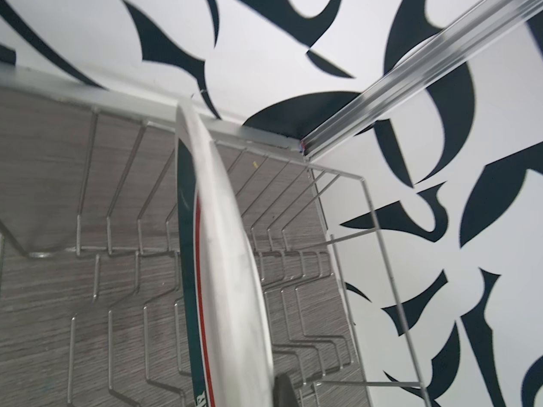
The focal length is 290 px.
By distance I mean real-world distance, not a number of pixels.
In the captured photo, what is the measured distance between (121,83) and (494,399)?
55.8 cm

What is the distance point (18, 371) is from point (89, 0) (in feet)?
0.882

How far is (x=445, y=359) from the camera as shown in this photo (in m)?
0.387

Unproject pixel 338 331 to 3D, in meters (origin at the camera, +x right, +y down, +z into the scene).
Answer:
(0.094, 0.170, 0.400)

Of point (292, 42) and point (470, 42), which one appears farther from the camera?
point (470, 42)

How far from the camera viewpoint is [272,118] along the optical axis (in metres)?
0.458

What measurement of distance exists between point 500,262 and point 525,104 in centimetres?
17.1

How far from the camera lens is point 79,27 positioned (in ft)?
0.855

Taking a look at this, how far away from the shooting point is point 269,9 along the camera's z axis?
299 millimetres

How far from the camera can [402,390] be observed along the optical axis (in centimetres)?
39.0

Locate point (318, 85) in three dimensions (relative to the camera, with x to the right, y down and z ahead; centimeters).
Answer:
(6.4, -15.4, 42.0)

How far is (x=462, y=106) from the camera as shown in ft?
1.285

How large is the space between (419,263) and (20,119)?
1.576 ft

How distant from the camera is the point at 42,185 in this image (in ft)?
0.755

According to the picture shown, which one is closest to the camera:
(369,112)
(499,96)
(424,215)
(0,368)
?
(0,368)

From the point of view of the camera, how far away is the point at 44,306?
20.2cm

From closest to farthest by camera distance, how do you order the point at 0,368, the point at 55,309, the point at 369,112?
the point at 0,368 → the point at 55,309 → the point at 369,112

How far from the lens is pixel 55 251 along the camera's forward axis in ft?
0.714

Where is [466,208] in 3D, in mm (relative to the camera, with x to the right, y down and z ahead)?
(251, 7, 381)

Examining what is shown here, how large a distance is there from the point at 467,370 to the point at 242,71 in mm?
454

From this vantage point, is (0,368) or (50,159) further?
(50,159)

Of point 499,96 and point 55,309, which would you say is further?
point 499,96

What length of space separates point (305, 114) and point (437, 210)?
236mm
